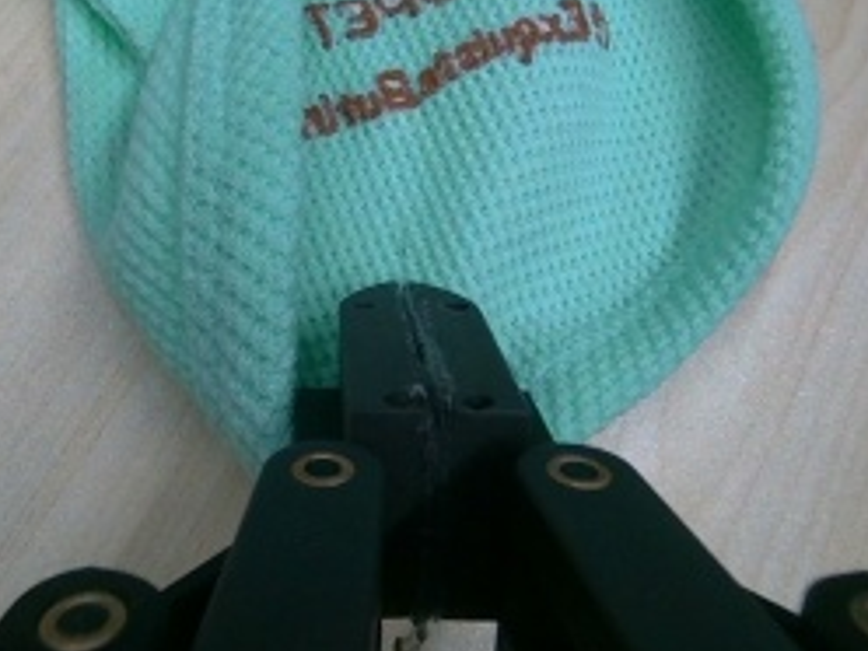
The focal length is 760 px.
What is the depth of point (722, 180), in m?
0.113
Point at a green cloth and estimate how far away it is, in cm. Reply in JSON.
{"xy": [456, 85], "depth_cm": 10.6}
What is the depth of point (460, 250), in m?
0.099
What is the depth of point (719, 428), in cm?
12.0
